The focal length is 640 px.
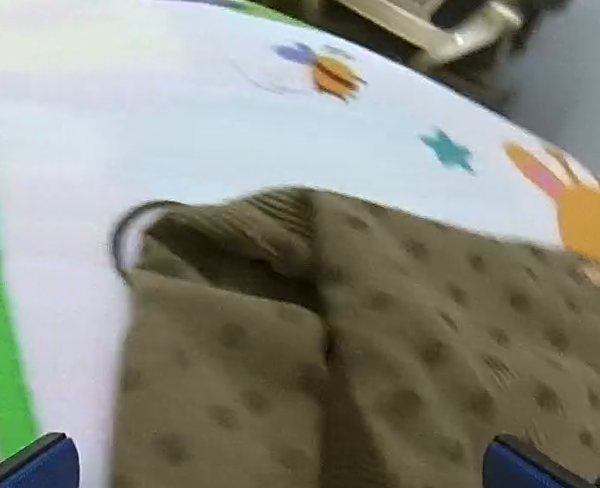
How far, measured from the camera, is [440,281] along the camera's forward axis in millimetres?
249

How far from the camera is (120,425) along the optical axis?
0.17 metres

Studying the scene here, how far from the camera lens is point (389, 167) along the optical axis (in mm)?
400

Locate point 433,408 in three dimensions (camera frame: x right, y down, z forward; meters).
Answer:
(0.044, 0.053, 0.201)

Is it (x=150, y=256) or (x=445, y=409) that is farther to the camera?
(x=150, y=256)

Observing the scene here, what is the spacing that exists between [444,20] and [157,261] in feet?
3.76

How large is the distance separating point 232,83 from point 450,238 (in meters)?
0.19

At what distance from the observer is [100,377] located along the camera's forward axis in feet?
0.62

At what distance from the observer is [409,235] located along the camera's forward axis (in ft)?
0.84

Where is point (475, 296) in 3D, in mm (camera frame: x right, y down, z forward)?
(71, 21, 254)

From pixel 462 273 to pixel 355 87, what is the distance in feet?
0.82

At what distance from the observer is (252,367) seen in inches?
8.30

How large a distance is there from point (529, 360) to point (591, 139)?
1.27 m

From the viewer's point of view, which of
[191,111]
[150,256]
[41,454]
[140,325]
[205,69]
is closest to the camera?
[41,454]

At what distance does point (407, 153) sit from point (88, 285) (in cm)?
26.7

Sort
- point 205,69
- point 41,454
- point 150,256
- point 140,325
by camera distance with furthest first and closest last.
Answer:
point 205,69 > point 150,256 > point 140,325 > point 41,454

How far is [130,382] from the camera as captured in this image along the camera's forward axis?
180 millimetres

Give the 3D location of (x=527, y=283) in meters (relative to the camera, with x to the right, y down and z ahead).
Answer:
(0.100, 0.016, 0.270)

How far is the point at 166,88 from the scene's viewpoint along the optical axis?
0.36 metres

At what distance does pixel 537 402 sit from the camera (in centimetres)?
21.8

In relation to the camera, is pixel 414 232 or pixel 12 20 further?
pixel 12 20

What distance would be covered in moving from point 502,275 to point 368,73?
28.2 cm

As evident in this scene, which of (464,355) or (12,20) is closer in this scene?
(464,355)
